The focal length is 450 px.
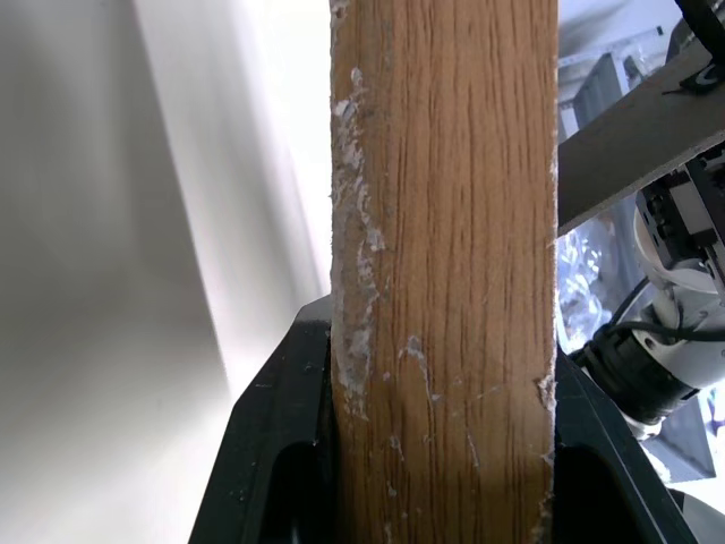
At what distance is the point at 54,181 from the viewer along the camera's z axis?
0.320 ft

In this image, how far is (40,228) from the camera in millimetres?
92

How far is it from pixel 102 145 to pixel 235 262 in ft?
0.22

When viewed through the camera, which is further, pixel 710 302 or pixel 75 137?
pixel 710 302

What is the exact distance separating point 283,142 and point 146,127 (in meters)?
0.13

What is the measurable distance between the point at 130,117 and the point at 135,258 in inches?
1.65

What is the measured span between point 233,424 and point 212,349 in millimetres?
84

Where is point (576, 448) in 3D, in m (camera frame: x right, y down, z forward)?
(0.029, 0.024, 0.060)

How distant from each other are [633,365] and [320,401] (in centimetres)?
29.6

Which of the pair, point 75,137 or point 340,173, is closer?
point 340,173

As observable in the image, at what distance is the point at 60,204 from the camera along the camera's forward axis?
9.8 cm

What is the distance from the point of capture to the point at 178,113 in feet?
0.49

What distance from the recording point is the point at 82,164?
0.348 feet

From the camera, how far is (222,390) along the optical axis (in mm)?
143

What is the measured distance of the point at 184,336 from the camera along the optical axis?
13.0 centimetres

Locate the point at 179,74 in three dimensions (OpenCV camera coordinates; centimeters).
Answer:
(-6.4, -7.0, 15.7)

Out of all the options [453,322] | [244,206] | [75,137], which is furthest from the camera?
[244,206]

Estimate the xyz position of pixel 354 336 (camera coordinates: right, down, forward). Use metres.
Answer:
(-0.001, 0.008, 0.060)

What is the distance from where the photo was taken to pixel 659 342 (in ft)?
0.93

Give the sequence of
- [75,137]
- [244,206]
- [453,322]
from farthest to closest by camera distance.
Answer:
[244,206], [75,137], [453,322]

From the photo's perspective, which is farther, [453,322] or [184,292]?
[184,292]

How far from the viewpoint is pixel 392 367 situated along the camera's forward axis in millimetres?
59

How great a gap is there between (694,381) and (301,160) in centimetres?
28.4
